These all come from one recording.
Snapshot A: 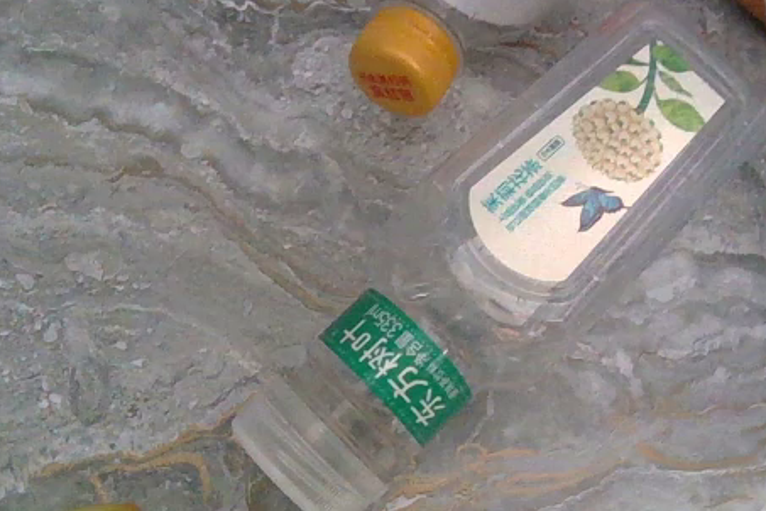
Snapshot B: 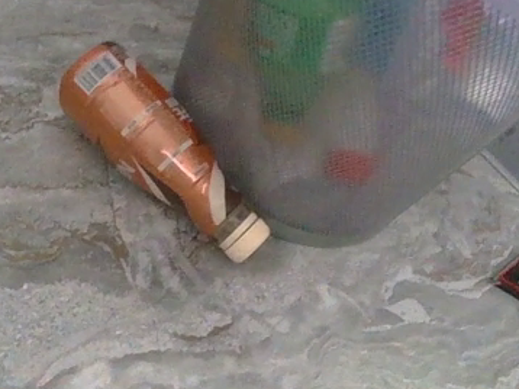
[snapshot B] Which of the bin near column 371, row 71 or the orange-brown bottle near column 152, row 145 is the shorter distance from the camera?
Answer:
the bin
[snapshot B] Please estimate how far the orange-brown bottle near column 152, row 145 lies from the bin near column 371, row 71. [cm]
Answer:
approx. 13.6 cm
